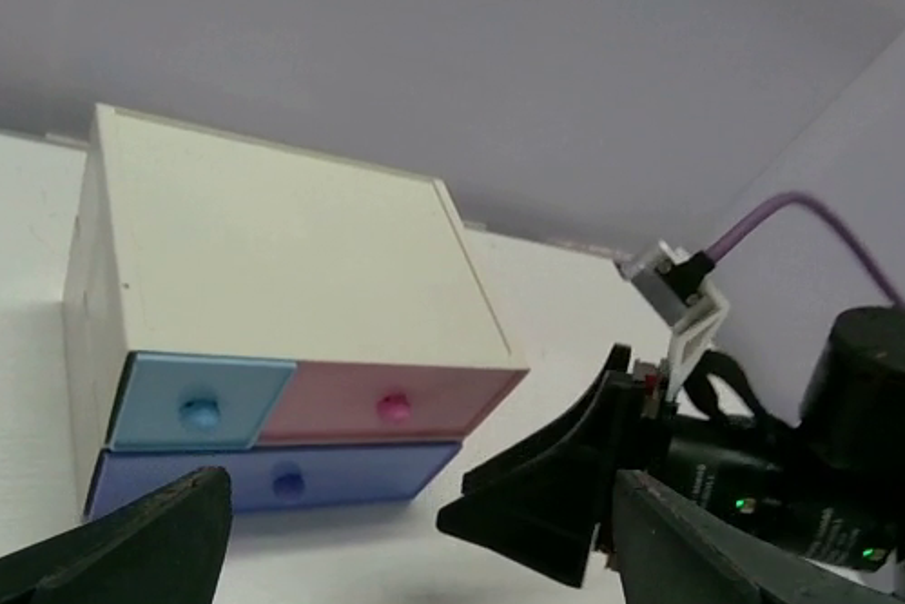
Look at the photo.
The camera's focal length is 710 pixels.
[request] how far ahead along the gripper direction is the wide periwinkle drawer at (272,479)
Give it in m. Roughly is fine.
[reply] 0.16 m
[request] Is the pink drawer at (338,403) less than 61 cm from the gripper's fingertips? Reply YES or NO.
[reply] YES
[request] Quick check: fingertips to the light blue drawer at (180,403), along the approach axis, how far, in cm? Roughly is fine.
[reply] 13 cm
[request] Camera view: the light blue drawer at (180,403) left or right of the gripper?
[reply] Left
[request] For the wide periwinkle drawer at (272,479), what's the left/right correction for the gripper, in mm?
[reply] Left by 101 mm
